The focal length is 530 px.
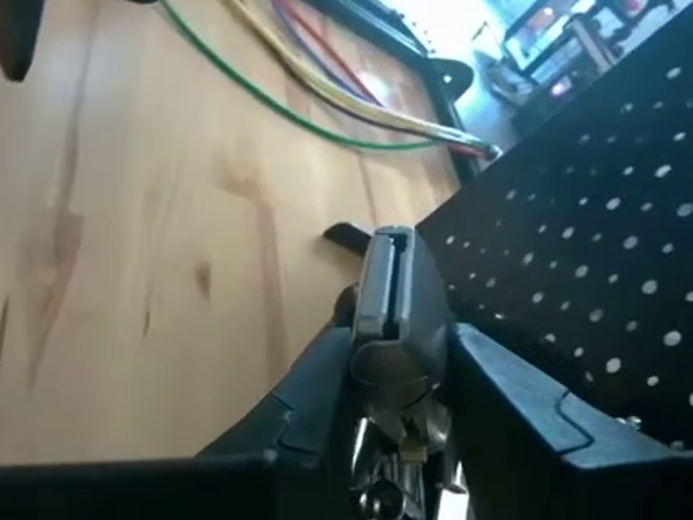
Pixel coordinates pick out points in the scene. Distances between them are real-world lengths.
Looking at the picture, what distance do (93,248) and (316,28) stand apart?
0.36 metres

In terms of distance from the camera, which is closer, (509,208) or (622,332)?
(622,332)

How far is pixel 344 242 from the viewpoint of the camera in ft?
1.21

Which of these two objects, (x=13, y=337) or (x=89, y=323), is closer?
(x=13, y=337)

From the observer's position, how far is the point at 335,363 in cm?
8.7

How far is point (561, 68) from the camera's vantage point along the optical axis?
11.567 ft

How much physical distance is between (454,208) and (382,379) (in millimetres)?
277

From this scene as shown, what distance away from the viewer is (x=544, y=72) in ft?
12.43

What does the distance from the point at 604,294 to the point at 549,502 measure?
0.21 m

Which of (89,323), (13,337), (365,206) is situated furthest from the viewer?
(365,206)

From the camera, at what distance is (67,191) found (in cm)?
26.1

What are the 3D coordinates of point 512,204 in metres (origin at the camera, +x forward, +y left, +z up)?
(0.309, -0.099, 0.033)

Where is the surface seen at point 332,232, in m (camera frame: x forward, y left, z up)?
(0.363, 0.009, 0.019)

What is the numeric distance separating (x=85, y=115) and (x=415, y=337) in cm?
27.0

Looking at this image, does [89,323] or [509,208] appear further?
[509,208]

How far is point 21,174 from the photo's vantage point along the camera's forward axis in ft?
0.82

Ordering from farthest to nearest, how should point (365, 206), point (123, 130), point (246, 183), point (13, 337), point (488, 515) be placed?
point (365, 206) → point (246, 183) → point (123, 130) → point (13, 337) → point (488, 515)

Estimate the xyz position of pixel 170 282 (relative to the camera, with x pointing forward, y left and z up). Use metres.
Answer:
(0.268, 0.087, -0.011)

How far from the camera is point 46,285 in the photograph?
230mm

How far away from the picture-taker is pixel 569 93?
3421mm

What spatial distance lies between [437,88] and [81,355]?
510mm

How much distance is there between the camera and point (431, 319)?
97mm

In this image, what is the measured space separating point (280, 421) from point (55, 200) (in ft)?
0.76
